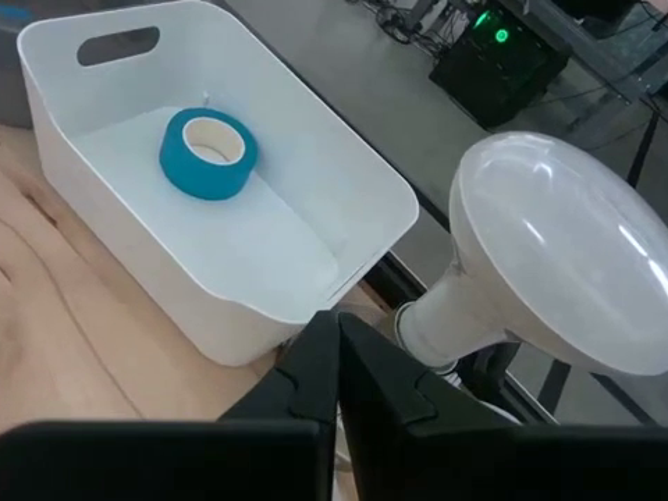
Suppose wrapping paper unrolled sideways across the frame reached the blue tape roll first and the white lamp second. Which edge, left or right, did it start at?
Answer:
left
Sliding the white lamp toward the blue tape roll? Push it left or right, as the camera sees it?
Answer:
left
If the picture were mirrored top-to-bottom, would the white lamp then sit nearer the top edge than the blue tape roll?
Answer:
yes
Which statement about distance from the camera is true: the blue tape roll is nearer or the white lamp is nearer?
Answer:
the white lamp is nearer
